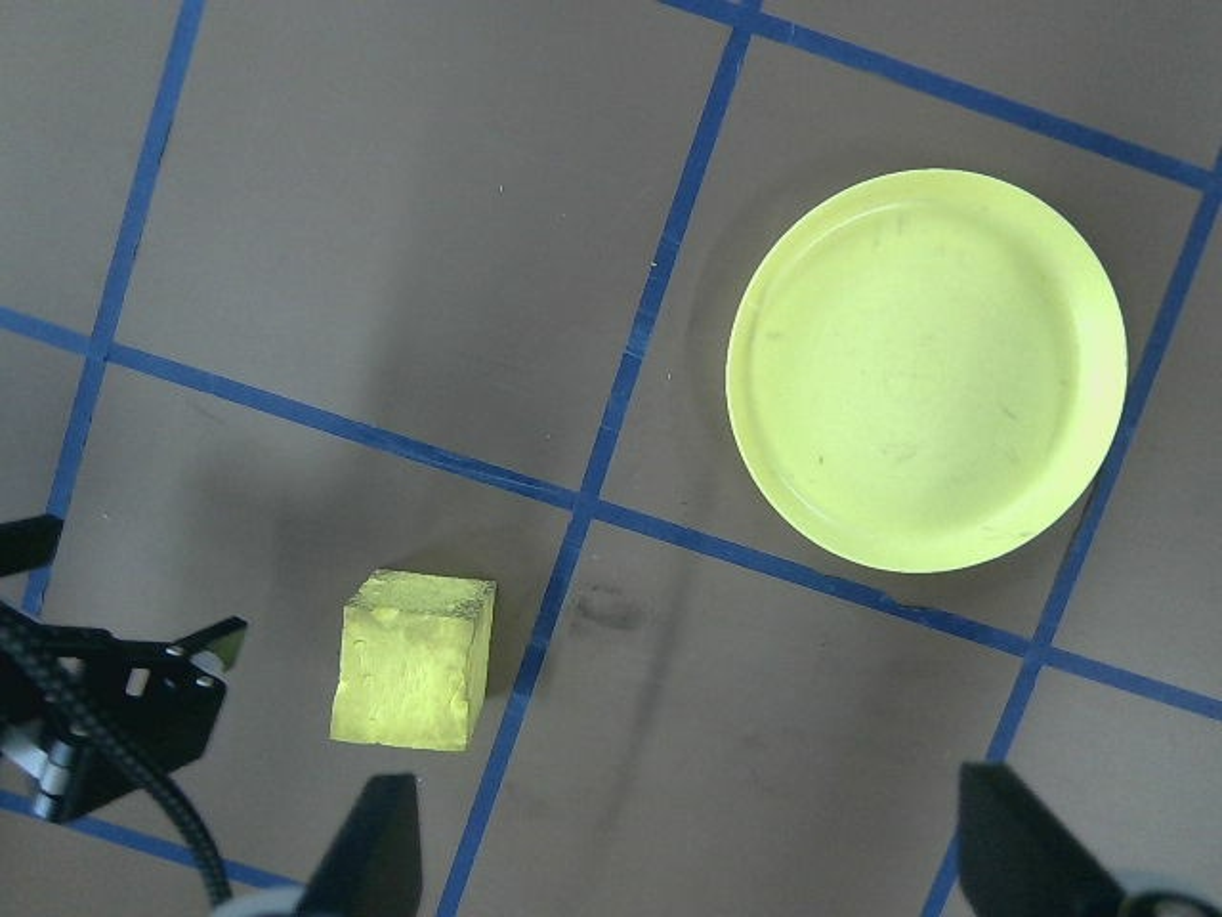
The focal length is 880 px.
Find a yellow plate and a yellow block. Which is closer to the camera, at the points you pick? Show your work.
Yellow plate: at (927, 367), depth ≈ 41.6 cm
Yellow block: at (413, 658), depth ≈ 37.8 cm
Compare the depths: 37.8 < 41.6
Answer: yellow block
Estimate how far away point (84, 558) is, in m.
0.429
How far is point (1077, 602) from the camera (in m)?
0.433
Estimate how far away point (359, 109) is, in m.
0.404
